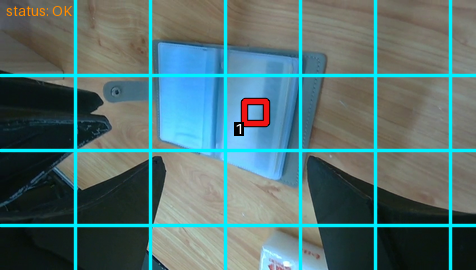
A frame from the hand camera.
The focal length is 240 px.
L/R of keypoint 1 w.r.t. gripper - Right.
